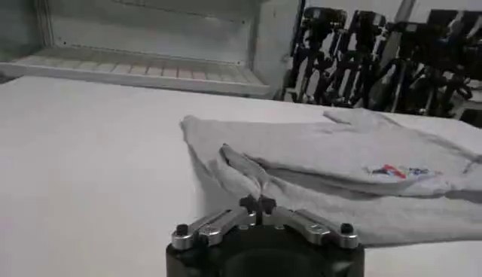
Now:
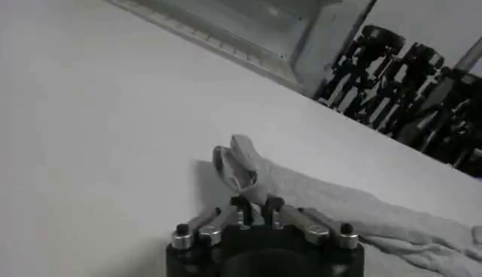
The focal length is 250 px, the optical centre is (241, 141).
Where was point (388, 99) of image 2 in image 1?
[349, 71]
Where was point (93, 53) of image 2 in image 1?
[57, 144]
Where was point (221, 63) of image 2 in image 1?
[186, 98]
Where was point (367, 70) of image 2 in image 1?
[321, 50]
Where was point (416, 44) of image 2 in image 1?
[356, 12]
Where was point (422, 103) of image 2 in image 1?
[379, 62]
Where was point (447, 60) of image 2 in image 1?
[388, 16]
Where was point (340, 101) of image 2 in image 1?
[307, 87]
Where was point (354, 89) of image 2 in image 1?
[315, 72]
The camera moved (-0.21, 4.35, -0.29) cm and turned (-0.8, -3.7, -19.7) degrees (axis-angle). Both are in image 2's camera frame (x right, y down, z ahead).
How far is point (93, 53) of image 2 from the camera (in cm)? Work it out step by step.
In image 1: (57, 144)
Lens distortion: small
Without the rotation = (57, 144) rotated by (0.8, 3.7, 19.7) degrees = (90, 84)
Disparity in y = 84 - 53 = 31 px
Pixels from centre = 84 - 141 = -57 px
Depth = (focal length * move down - pixels from centre * move ahead) / disparity = (250 * 4.35 - (-57) * (-0.29)) / 31 = (1087.5 - 16.53) / 31 = 1070.97 / 31 = 34.5 cm
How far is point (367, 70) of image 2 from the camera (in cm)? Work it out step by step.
In image 1: (321, 50)
Lens distortion: small
Without the rotation = (321, 50) rotated by (0.8, 3.7, 19.7) degrees = (367, 80)
Disparity in y = 80 - 70 = 10 px
Pixels from centre = 80 - 141 = -61 px
Depth = (focal length * move down - pixels from centre * move ahead) / disparity = (250 * 4.35 - (-61) * (-0.29)) / 10 = (1087.5 - 17.69) / 10 = 1069.81 / 10 = 107.0 cm
